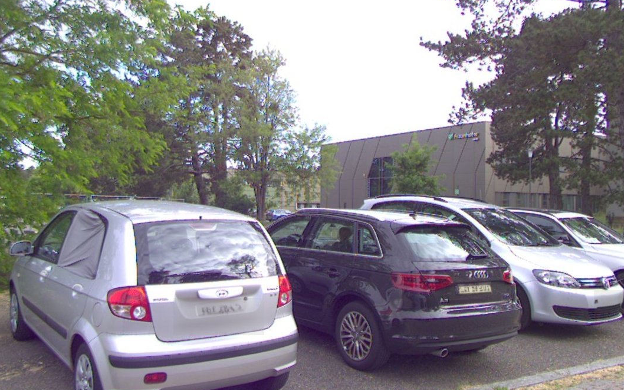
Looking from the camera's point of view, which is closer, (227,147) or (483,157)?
(227,147)

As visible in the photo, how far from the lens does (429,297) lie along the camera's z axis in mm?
5459

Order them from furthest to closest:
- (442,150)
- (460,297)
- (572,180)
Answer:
(442,150), (572,180), (460,297)

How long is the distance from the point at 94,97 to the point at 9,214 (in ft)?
6.92

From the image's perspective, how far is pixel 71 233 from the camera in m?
4.47

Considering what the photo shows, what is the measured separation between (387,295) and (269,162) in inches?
1608

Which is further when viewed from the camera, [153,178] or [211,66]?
[153,178]

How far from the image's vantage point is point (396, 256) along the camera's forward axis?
5273 millimetres

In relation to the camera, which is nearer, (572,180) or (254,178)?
(572,180)

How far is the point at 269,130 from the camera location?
154ft

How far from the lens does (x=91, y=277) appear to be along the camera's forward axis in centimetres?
384

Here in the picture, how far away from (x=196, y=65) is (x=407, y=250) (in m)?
6.37

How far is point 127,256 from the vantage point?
12.1 ft

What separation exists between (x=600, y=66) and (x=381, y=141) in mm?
55505

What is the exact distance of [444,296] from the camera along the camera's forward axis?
538 cm

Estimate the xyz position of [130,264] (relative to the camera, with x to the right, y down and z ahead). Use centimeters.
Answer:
(-120, 44, 372)

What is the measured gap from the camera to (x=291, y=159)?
46697 millimetres

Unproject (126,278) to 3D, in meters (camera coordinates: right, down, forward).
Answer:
(-1.20, 0.52, 3.64)

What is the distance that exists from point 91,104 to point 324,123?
3891cm

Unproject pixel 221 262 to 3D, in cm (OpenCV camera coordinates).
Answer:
(-72, 52, 455)

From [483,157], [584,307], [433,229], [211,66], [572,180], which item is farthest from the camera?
[483,157]

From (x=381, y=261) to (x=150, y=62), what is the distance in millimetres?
5770

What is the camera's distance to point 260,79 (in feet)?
157
